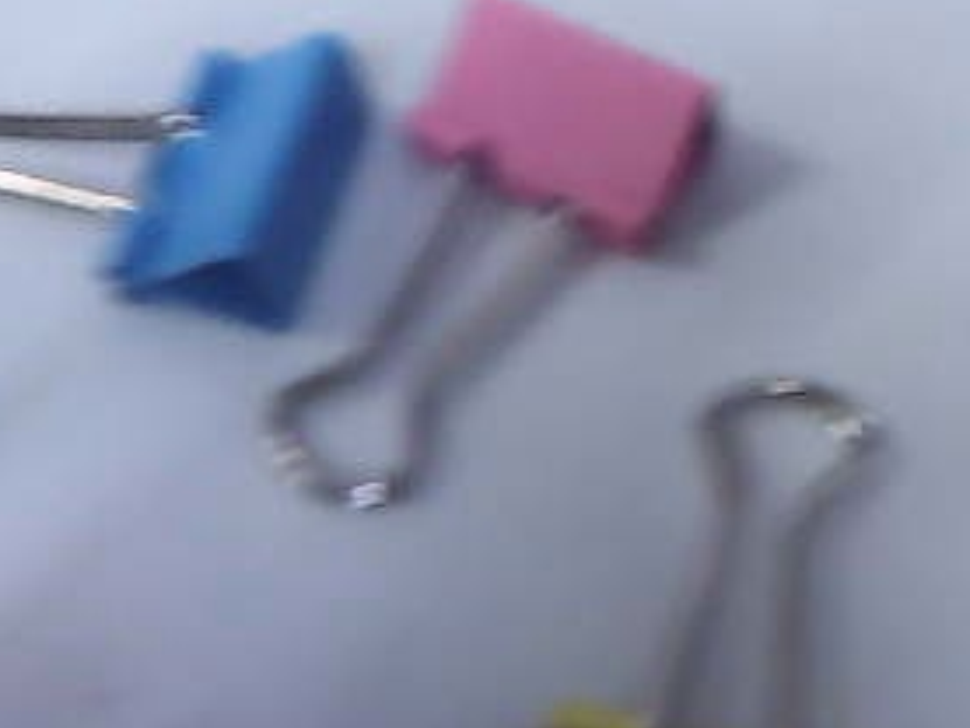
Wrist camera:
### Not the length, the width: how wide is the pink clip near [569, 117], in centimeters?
1.7

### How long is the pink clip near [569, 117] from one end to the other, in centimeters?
2.6

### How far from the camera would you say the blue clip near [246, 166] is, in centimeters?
13.8

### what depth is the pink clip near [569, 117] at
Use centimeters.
14.4

